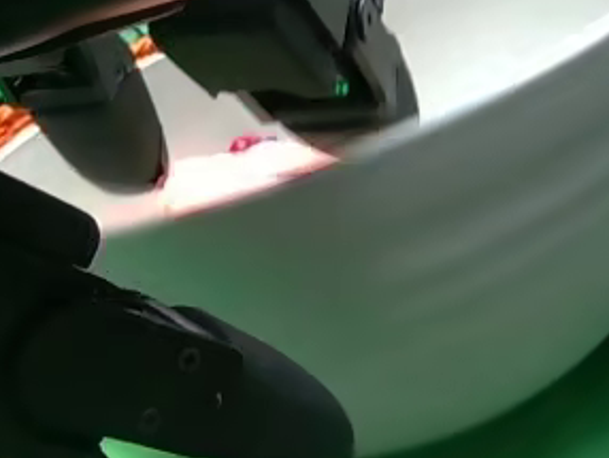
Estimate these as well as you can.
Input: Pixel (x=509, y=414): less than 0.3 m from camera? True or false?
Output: True
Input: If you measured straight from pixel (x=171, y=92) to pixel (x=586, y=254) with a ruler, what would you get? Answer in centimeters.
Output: 18.2 cm
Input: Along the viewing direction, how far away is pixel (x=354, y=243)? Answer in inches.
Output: 5.9 in
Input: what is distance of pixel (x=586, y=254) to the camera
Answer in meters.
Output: 0.160 m
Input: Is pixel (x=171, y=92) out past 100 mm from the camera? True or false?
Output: True
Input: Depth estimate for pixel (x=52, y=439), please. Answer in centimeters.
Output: 10.5 cm
